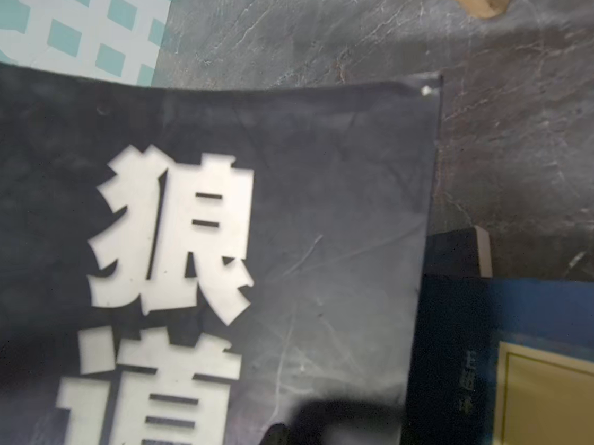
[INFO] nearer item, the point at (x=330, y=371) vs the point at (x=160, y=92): The point at (x=330, y=371).
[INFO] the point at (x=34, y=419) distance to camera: 10 cm.
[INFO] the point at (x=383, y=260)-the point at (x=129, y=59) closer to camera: The point at (x=383, y=260).
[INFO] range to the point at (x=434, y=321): 9 cm.
